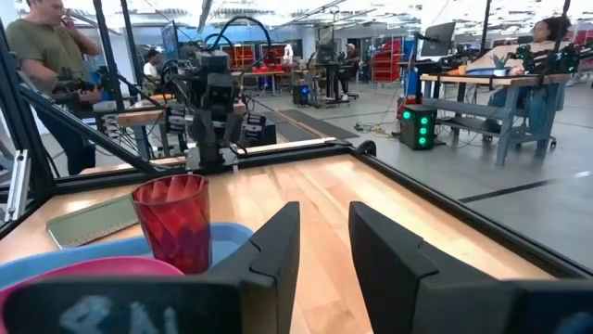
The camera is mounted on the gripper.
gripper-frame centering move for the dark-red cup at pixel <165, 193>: Left by 17.4 centimeters, then down by 10.7 centimeters.
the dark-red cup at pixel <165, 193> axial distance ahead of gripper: 24.6 centimeters.
